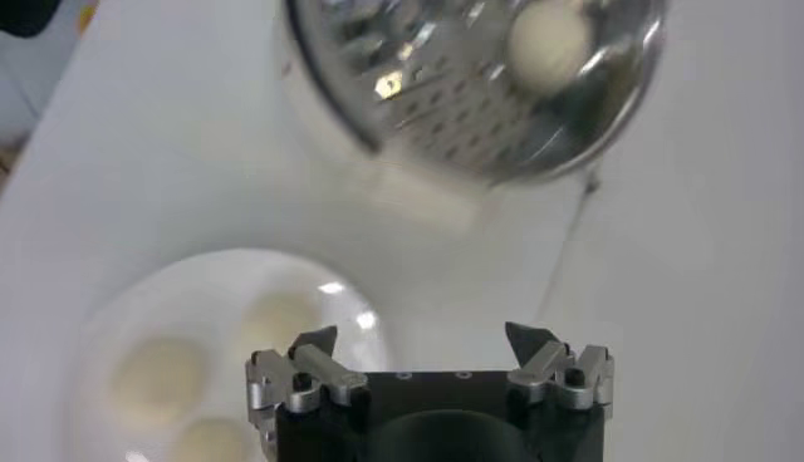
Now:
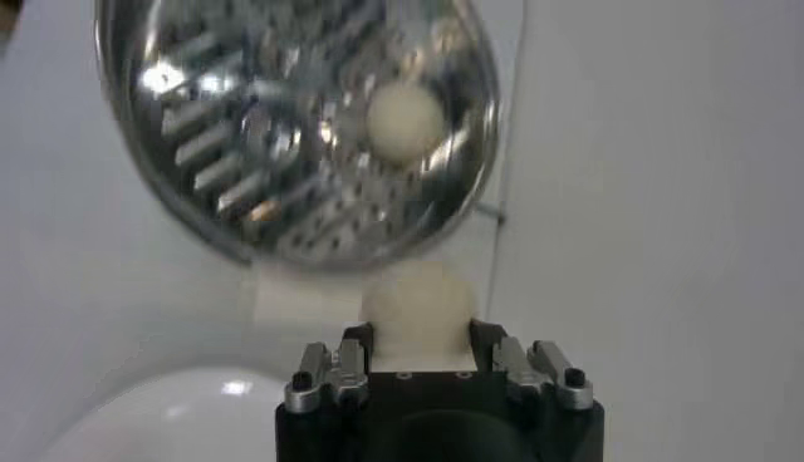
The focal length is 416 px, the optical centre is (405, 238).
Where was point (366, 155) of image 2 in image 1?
[501, 67]
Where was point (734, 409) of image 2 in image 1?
out of view
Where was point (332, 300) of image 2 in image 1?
[450, 203]
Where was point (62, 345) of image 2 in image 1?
[155, 200]
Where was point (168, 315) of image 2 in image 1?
[256, 197]
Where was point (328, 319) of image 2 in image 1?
[441, 222]
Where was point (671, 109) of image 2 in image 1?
out of view
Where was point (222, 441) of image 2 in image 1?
[282, 332]
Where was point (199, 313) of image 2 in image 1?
[284, 202]
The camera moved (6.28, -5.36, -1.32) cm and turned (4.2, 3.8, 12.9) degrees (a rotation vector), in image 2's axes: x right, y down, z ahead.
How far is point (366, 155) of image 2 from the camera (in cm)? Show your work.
Same point in image 1: (501, 67)
Lens distortion: small
With the camera's turn undone = (501, 67) rotated by (-4.2, -3.8, -12.9) degrees = (435, 90)
Parallax in x = 435 - 366 = 69 px
Pixels from centre = 435 - 405 = 30 px
Depth = (focal length * move right - pixels from centre * move ahead) / parallax = (416 * 6.28 - 30 * (-1.32)) / 69 = (2612.48 - (-39.6)) / 69 = 2652.08 / 69 = 38.4 cm
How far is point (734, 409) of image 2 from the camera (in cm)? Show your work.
Same point in image 1: out of view, so can't triangulate
Depth ~ 33.3 cm
